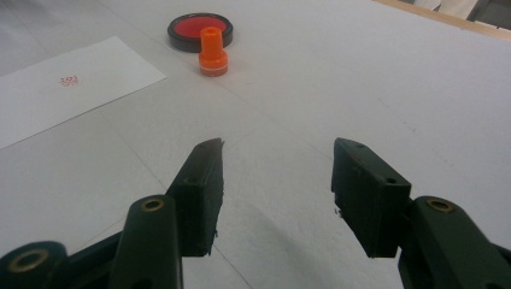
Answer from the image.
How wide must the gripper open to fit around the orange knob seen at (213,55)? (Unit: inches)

0.7 in.

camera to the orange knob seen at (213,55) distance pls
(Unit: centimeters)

22.5 cm.

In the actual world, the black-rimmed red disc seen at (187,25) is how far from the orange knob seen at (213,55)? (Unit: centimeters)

8.4 cm.

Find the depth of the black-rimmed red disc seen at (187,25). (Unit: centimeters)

28.0 cm.

